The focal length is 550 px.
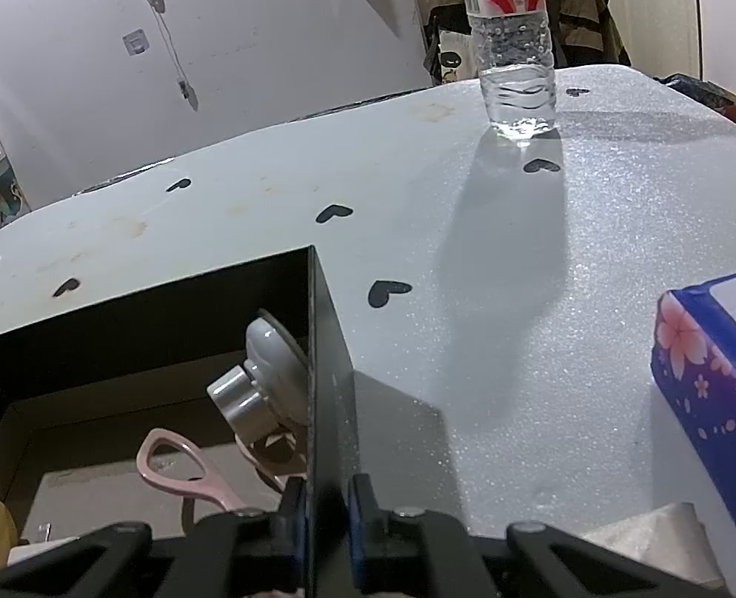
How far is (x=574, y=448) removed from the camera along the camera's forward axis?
0.628ft

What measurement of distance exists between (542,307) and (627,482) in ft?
0.34

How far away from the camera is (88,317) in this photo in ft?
0.74

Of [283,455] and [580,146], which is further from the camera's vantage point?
[580,146]

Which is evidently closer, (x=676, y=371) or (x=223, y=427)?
(x=676, y=371)

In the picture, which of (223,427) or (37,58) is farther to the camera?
(37,58)

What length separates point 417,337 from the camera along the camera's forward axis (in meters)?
0.26

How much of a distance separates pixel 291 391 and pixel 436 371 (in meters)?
0.08

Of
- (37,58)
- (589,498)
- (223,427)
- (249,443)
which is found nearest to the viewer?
(589,498)

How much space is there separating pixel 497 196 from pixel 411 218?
0.06 metres

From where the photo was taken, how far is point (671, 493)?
0.17m

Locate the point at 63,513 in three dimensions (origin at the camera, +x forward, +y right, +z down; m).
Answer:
(0.212, -0.139, 0.096)

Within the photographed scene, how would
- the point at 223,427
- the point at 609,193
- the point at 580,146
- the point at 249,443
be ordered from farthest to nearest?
1. the point at 580,146
2. the point at 609,193
3. the point at 223,427
4. the point at 249,443

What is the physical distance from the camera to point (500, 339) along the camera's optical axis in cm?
24.8

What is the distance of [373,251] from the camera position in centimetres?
33.5

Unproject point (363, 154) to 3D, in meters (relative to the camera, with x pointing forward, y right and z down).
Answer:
(0.467, -0.003, -0.125)

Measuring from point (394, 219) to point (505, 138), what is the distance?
0.15m

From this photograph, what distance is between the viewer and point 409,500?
190 mm

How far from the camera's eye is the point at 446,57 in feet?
3.81

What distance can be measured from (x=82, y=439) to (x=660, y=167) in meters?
0.41

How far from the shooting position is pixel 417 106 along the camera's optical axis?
54.4cm

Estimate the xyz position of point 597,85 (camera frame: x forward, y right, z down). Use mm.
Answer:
(509, 238, -225)

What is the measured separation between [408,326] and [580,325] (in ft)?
0.27
